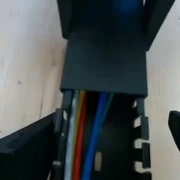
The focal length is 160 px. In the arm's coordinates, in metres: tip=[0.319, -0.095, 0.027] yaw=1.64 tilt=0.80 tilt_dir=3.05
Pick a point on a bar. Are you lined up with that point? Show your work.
Bar: at (104, 65)
Spot straight below the gripper: (108, 124)
Error right in the picture ≈ -0.009 m
Error up in the picture ≈ 0.028 m
Picture right, in the arm's axes = (cos(yaw), sin(yaw)) = (cos(1.64), sin(1.64)) = (-0.069, 0.998)
Picture up, in the arm's axes = (-sin(yaw), cos(yaw)) = (-0.998, -0.069)
Move = error right × picture right + error up × picture up = -0.009 × (-0.069, 0.998) + 0.028 × (-0.998, -0.069) = (-0.027, -0.011) m
Goal = tip + move = (0.319, -0.095) + (-0.027, -0.011) = (0.292, -0.106) m
Length of the move = √((-0.027)² + (-0.011)²) = 0.029 m
Lined up (within 0.02 m)? 0.029 ≥ 0.02, so no
